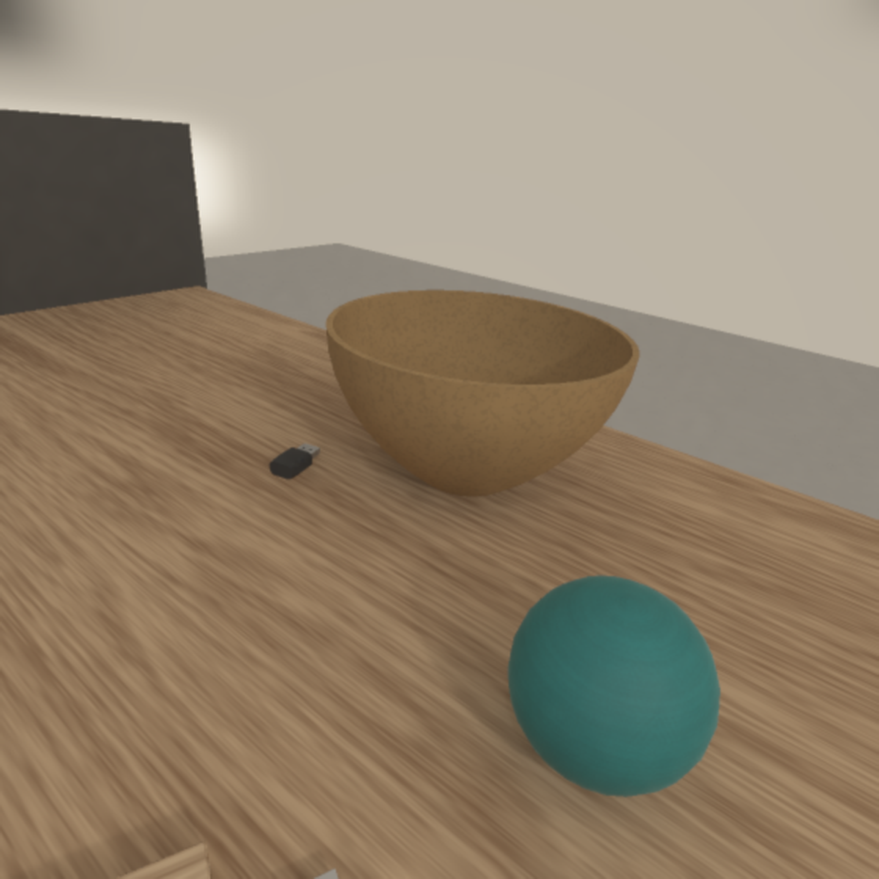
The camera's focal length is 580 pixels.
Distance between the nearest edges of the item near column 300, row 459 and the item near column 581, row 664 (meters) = 0.182
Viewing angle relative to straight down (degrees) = 62
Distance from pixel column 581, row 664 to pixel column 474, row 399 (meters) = 0.123
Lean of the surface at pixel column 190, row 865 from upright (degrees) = 90
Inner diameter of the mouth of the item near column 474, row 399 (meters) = 0.167
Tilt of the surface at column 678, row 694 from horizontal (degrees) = 50
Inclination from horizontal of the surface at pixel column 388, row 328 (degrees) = 76
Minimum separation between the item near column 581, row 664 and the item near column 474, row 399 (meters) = 0.080
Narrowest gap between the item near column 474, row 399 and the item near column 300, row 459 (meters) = 0.040
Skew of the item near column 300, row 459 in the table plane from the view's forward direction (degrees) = 22
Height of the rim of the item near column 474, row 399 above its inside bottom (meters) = 0.087
